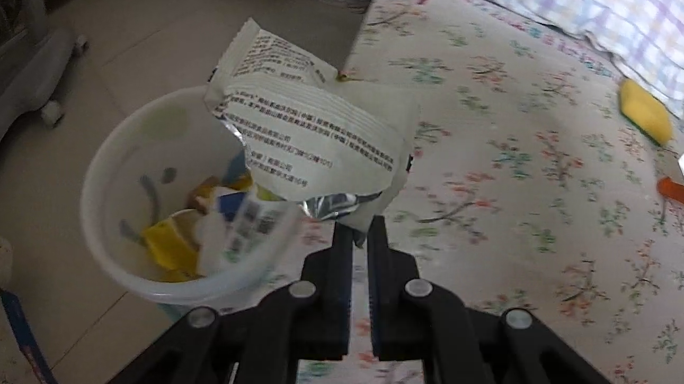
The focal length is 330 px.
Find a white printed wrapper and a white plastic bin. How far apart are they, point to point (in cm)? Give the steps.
White printed wrapper: at (314, 135), depth ≈ 11.3 cm
White plastic bin: at (141, 176), depth ≈ 26.0 cm
Gap across the image ≈ 19.6 cm
Depth gap = 26.0 - 11.3 = 14.7 cm
Total distance = √(gap across the image² + depth gap²) = √(19.6² + 14.7²) = 24.5 cm
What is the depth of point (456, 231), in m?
0.20
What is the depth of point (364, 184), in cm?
11.5
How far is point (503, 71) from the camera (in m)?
0.31
